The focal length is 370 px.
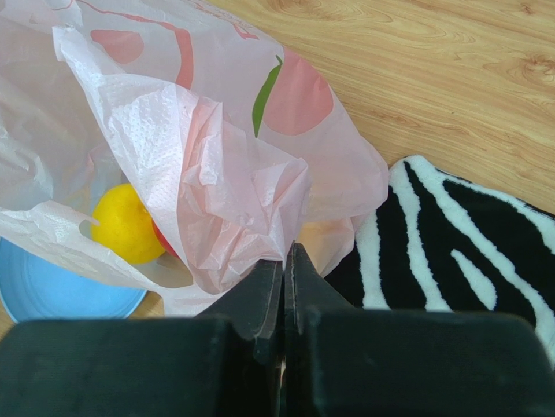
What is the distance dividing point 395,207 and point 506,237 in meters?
0.104

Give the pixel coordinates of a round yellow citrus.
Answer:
[124, 227]

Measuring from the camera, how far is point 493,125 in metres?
0.389

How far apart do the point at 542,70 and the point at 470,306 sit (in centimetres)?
26.6

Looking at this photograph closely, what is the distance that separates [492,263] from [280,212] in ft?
0.966

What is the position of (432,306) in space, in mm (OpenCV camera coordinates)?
(144, 90, 343)

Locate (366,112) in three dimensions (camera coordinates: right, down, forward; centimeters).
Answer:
(10.0, -10.8, 41.5)

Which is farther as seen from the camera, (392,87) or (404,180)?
(392,87)

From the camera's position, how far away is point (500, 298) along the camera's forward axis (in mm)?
330

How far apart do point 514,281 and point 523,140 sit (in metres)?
0.151

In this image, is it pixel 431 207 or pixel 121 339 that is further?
pixel 431 207

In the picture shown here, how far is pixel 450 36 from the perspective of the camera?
0.415 meters

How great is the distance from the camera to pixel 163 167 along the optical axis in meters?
0.136

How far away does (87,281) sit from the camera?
42.8cm

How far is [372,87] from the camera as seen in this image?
0.419 m

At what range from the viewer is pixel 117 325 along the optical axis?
1.33 inches

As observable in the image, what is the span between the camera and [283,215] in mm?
131

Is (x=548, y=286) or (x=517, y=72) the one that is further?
(x=517, y=72)
